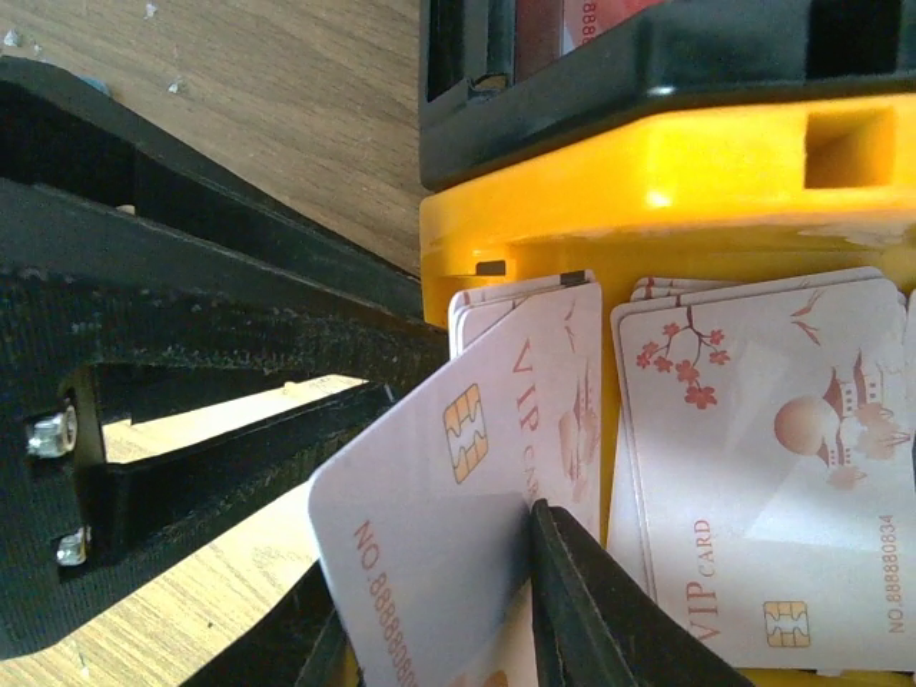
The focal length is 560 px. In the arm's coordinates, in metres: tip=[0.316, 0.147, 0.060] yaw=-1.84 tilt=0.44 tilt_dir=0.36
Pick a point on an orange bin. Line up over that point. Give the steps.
Orange bin: at (717, 185)
Spot straight below the gripper: (463, 538)
Offset right in the picture ≈ 0.034 m
Offset up in the picture ≈ 0.053 m
Picture right, in the arm's axes = (cos(yaw), sin(yaw)) = (cos(-1.84), sin(-1.84)) = (-0.266, -0.964)
Picture up, in the arm's axes = (-sin(yaw), cos(yaw)) = (0.964, -0.266)
Move = offset right × picture right + offset up × picture up = 0.034 × (-0.266, -0.964) + 0.053 × (0.964, -0.266) = (0.042, -0.047) m
Target = tip + move = (0.316, 0.147) + (0.042, -0.047) = (0.358, 0.100) m
Distance to move = √(0.042² + (-0.047)²) = 0.063 m
Lined up before the move (within 0.02 m)? 0.063 ≥ 0.02, so no
